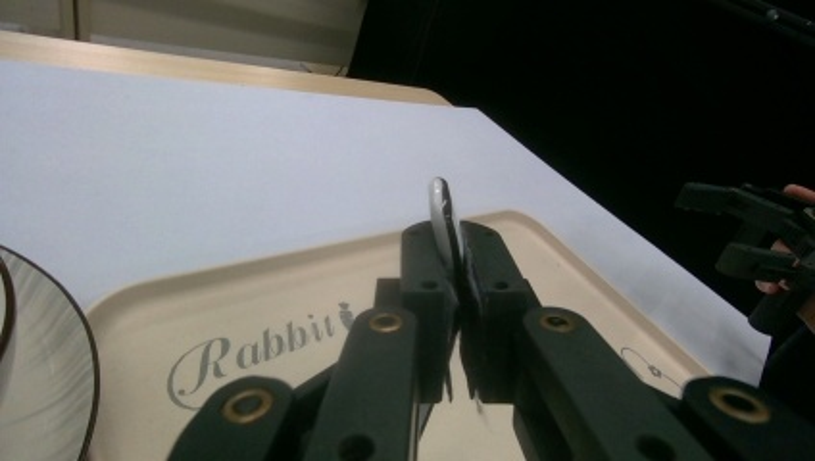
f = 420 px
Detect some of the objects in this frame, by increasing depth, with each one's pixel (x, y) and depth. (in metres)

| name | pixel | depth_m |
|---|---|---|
| white plate | [49, 410] | 0.138 |
| beige tray | [168, 344] | 0.186 |

